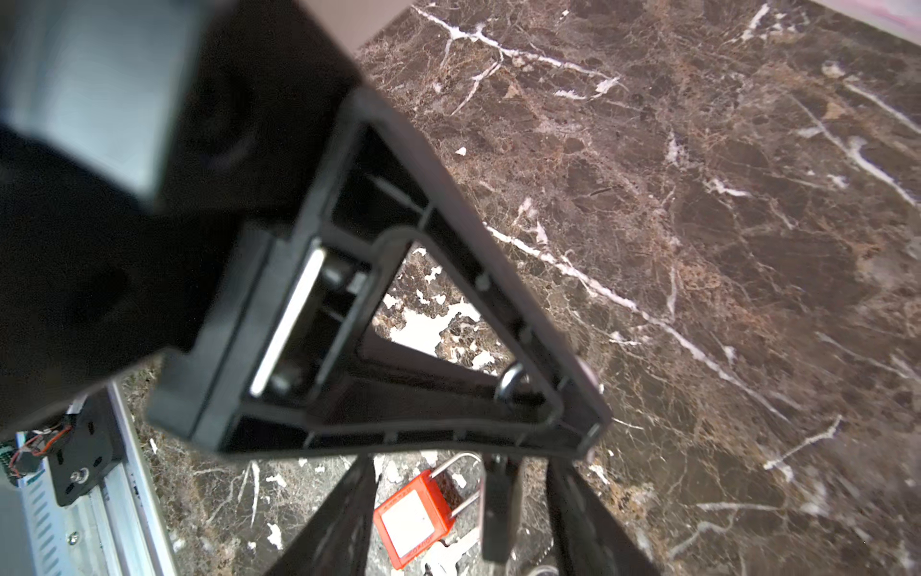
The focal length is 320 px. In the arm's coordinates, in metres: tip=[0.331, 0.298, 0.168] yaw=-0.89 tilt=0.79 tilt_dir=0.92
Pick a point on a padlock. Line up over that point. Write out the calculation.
Padlock: pixel (414, 519)
Where the gripper would land: (504, 425)
Error right in the picture: about -0.062 m
Error up in the picture: about -0.056 m
Picture right, in the arm's axes = (cos(yaw), sin(yaw)) = (cos(-0.89), sin(-0.89)) = (0.629, -0.777)
Picture up, in the arm's axes = (-sin(yaw), cos(yaw)) = (0.777, 0.629)
Move = error right * picture right + error up * picture up = -0.062 * (0.629, -0.777) + (-0.056) * (0.777, 0.629) = (-0.083, 0.013) m
Goal = tip + move = (0.331, 0.298) + (-0.083, 0.013) = (0.248, 0.311) m
Length of the move = sqrt((-0.083)^2 + 0.013^2) = 0.084 m
Lined up to begin with (within 0.02 m)? 0.084 >= 0.02, so no
